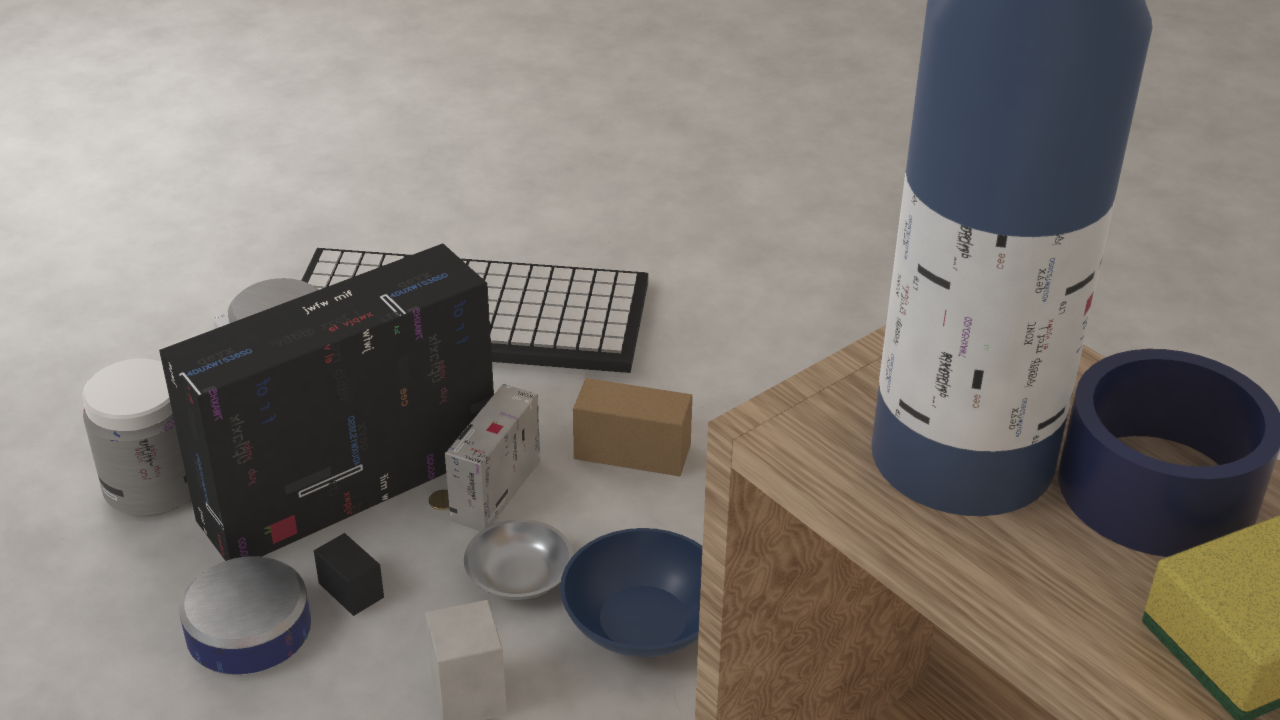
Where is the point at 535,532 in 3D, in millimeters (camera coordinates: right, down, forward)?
(-76, 126, 1209)

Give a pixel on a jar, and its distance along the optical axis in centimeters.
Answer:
(135, 438), 118.6 centimeters

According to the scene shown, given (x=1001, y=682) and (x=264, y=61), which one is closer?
(x=1001, y=682)

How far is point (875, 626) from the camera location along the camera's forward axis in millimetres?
1010

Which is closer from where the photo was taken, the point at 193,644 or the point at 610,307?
the point at 193,644

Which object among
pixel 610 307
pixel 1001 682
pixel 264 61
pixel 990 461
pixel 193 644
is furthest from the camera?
pixel 264 61

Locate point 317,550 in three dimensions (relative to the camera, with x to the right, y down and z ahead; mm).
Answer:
(-226, 133, 1162)

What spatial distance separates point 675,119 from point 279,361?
2.273ft

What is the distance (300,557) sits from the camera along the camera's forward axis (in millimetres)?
1206

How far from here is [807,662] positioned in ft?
3.198

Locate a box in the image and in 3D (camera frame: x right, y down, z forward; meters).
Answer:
(329,400), at (-0.218, 0.028, 1.166)

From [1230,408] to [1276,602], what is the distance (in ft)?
0.425

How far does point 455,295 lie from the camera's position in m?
1.187

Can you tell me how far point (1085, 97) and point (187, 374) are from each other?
681 millimetres

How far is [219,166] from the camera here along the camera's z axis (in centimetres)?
162.7

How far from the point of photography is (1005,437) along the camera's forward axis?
738 millimetres

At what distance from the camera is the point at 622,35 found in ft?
6.077

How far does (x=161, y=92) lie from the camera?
174.2 cm

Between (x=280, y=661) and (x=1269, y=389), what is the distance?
82.0 centimetres
